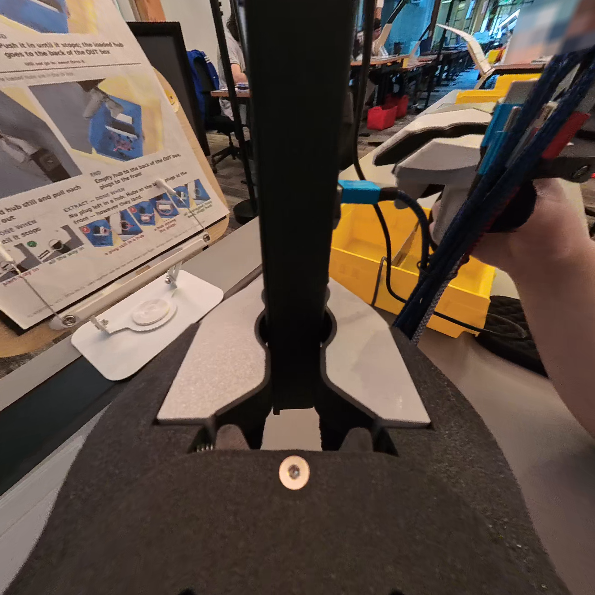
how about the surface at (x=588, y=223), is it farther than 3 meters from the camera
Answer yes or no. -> No
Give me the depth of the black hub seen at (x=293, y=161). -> It's about 0.059 meters away.
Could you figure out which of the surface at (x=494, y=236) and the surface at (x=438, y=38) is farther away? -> I think the surface at (x=438, y=38).
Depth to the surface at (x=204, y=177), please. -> Depth: 0.382 meters.
